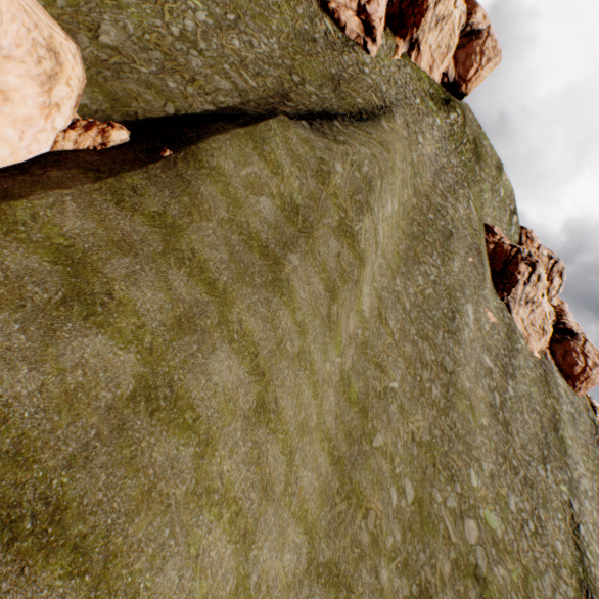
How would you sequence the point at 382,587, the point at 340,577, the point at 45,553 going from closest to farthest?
the point at 45,553 → the point at 340,577 → the point at 382,587

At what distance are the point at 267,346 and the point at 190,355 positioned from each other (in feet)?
10.7

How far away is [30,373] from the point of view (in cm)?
751

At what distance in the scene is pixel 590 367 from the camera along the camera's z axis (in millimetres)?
42592

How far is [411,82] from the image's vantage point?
43.5m

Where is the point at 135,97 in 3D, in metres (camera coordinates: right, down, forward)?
(-9.10, -11.22, 17.75)

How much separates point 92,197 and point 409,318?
70.8 ft

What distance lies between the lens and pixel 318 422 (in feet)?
49.1

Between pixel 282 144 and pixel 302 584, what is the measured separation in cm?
1900

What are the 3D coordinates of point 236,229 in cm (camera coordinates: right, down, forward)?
(-258, -289, 1332)

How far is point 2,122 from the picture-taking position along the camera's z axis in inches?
391

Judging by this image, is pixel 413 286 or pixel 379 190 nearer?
pixel 379 190

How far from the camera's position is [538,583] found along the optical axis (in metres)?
21.8

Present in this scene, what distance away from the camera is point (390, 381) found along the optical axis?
20.9 metres

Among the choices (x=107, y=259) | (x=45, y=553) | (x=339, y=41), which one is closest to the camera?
(x=45, y=553)

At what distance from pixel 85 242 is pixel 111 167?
4.00 meters

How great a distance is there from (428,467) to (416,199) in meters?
25.1

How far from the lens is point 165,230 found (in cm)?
1126

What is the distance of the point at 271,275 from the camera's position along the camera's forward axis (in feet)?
44.6

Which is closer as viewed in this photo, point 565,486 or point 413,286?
point 413,286

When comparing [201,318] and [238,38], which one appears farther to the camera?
[238,38]

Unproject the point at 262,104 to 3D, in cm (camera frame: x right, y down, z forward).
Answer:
(-272, -1421, 2335)

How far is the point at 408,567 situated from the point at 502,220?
186 ft
